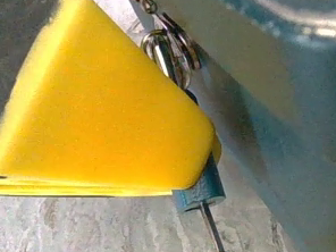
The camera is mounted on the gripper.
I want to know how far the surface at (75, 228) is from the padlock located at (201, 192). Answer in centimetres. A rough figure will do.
13 centimetres
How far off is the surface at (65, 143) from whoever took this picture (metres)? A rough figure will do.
0.08 metres
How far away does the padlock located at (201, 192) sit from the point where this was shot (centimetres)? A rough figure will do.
9 centimetres
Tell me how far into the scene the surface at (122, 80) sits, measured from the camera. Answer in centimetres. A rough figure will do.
8 centimetres
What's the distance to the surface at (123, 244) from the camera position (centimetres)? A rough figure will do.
18 centimetres
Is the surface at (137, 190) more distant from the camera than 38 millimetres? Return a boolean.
true
